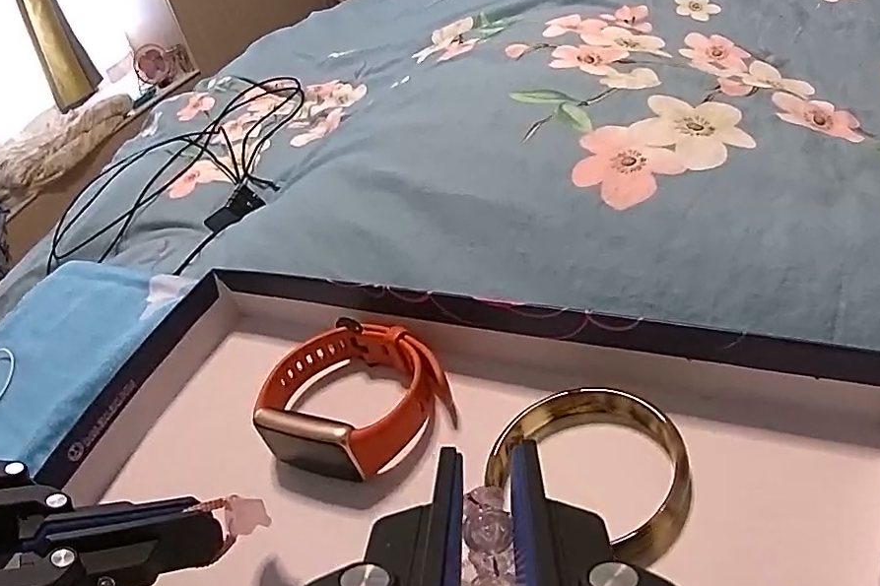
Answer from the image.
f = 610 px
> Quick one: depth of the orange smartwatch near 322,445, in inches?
I'd estimate 7.5 inches.
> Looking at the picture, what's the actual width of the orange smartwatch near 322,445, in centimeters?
About 6.7 centimeters across.
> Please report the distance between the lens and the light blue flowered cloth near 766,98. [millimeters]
Close to 459 millimeters.
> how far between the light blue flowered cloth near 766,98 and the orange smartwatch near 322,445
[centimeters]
Best guess: 46.3 centimeters.
